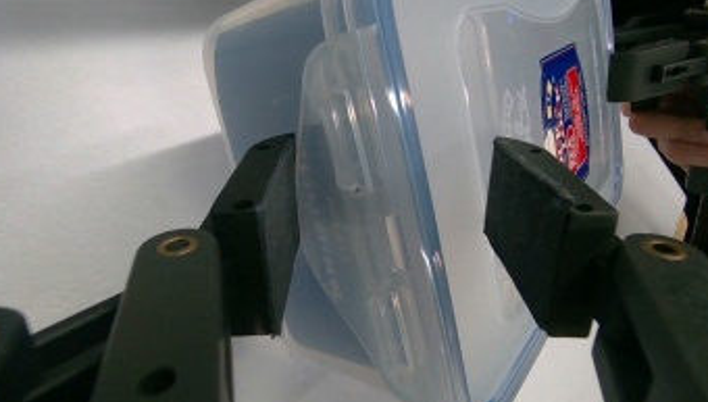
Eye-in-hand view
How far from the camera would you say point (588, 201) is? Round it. 0.08 m
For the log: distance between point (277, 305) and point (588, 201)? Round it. 0.06 m
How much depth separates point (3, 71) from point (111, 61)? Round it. 0.02 m
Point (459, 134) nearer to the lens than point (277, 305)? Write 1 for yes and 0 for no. 0
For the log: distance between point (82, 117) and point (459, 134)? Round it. 0.12 m
